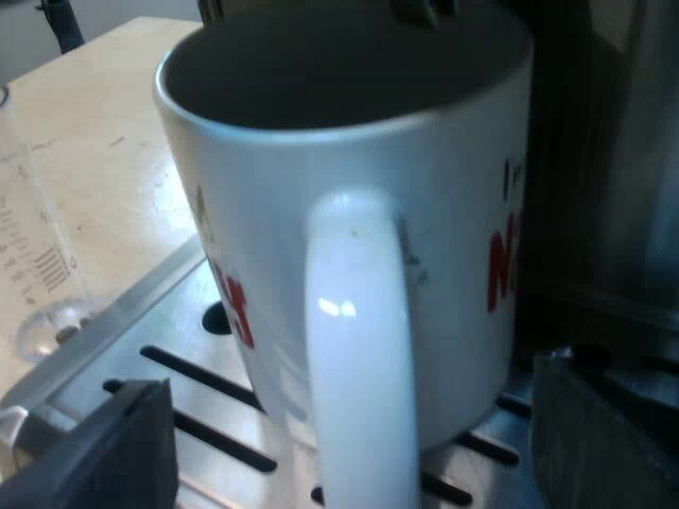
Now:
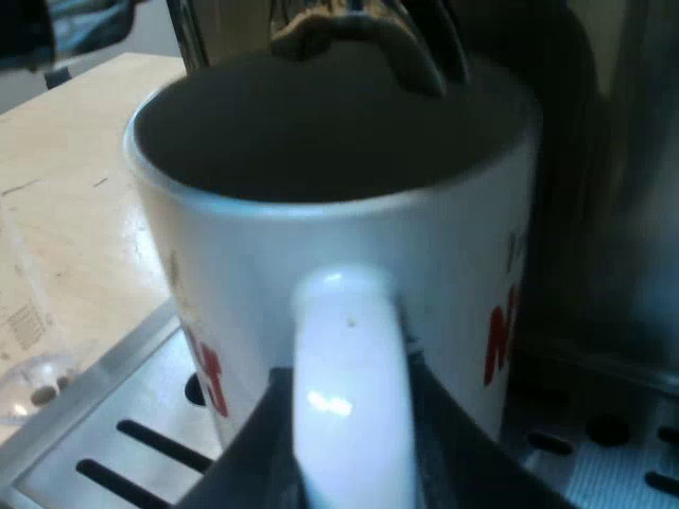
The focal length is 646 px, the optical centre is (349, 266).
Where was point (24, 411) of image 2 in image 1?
[48, 350]
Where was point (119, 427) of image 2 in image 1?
[142, 353]
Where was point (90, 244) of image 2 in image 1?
[108, 199]
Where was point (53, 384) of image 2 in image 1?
[76, 324]
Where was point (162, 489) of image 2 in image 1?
[188, 406]
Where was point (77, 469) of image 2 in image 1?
[104, 387]
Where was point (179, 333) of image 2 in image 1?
[197, 271]
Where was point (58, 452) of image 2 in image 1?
[86, 374]
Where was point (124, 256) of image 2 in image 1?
[141, 210]
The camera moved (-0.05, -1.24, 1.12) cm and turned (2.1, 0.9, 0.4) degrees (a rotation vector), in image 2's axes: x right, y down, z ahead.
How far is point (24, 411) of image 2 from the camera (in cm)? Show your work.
In image 1: (48, 350)
Lens distortion: small
Without the rotation = (48, 350) rotated by (-2.1, -0.9, -0.4) degrees = (35, 377)
Parallax in y = 377 − 411 = -34 px
Pixels from centre = 377 − 266 = 111 px
Depth = (focal length × move down − pixels from centre × move ahead) / parallax = (646 × (-1.24) − 111 × 1.12) / (-34) = (-801.04 − 124.32) / (-34) = -925.36 / (-34) = 27.2 cm
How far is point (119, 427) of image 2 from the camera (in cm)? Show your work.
In image 1: (142, 353)
Lens distortion: small
Without the rotation = (142, 353) rotated by (-2.1, -0.9, -0.4) degrees = (130, 379)
Parallax in y = 379 − 427 = -48 px
Pixels from centre = 379 − 266 = 113 px
Depth = (focal length × move down − pixels from centre × move ahead) / parallax = (646 × (-1.24) − 113 × 1.12) / (-48) = (-801.04 − 126.56) / (-48) = -927.6 / (-48) = 19.3 cm
